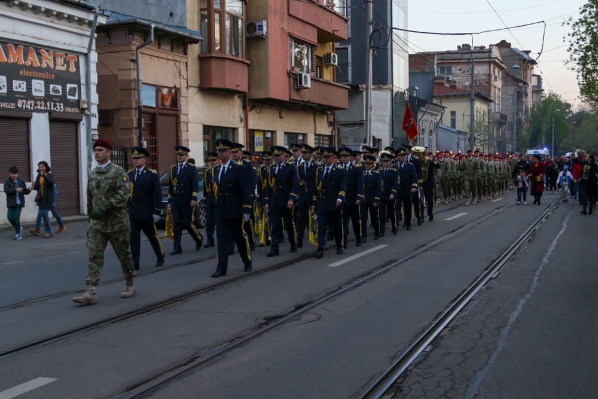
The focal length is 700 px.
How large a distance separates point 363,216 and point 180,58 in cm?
1198

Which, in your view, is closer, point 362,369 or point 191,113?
point 362,369

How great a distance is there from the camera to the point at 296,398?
500 centimetres

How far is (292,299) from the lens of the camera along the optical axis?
8461mm

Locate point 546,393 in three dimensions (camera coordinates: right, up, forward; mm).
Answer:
(1788, -1402, 5070)

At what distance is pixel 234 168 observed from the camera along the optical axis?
10.2 meters

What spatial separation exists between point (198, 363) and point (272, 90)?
22.8 metres

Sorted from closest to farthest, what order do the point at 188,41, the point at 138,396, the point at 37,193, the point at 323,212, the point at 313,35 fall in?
the point at 138,396
the point at 323,212
the point at 37,193
the point at 188,41
the point at 313,35

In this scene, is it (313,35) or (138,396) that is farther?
(313,35)

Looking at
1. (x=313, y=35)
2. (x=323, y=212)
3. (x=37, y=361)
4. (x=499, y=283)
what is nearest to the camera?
(x=37, y=361)

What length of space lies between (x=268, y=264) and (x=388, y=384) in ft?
20.3

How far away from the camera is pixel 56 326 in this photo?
717 cm

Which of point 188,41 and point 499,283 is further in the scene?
point 188,41

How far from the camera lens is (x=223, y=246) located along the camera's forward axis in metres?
10.0

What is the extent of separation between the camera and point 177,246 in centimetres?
1290

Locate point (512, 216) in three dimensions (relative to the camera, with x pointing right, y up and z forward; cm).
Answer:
(610, -48, 2006)

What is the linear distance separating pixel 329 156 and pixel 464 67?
229 ft

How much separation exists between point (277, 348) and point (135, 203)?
5228 millimetres

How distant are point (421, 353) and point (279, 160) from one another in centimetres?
734

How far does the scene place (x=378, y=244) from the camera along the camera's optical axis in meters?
14.0

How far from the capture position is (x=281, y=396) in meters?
5.04

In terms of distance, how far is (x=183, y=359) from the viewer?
598 cm

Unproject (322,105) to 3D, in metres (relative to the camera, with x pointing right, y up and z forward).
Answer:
(1.12, 4.44, 33.25)
